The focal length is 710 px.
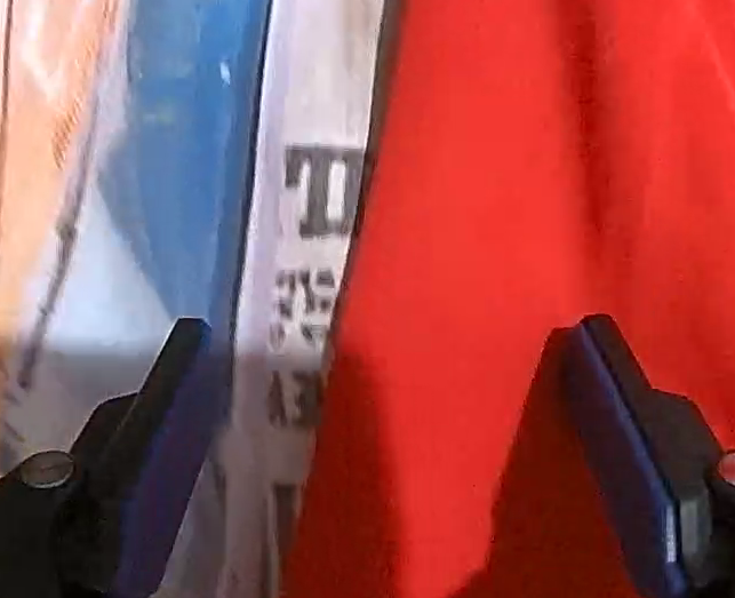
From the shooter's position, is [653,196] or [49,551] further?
[653,196]

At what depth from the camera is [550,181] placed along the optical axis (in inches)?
4.88

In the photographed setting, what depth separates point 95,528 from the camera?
0.248 ft

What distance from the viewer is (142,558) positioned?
7.9 centimetres

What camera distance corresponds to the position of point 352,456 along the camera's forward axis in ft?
0.407

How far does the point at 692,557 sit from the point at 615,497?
2.0 centimetres

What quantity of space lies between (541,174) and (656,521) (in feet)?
0.230

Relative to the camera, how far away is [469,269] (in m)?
0.124

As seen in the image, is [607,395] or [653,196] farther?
[653,196]

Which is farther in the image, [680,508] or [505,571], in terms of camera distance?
[505,571]

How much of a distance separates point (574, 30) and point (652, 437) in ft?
0.268

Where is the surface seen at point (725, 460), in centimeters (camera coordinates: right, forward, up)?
(4.3, 7.7, -2.2)

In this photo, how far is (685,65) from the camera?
0.395 ft

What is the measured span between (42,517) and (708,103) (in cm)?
12.9

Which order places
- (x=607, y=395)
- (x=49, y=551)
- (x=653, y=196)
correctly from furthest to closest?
(x=653, y=196) → (x=607, y=395) → (x=49, y=551)

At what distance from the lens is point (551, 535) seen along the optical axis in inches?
4.51

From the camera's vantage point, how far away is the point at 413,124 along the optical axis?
128 millimetres

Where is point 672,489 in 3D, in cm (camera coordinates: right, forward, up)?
(3.6, 7.6, -2.4)

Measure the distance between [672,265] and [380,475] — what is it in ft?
0.209

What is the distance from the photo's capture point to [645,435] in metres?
0.086

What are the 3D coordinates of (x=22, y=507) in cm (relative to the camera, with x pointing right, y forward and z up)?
(-4.0, 7.4, -2.6)

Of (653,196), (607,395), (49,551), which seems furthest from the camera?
(653,196)

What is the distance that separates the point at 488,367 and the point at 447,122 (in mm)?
46
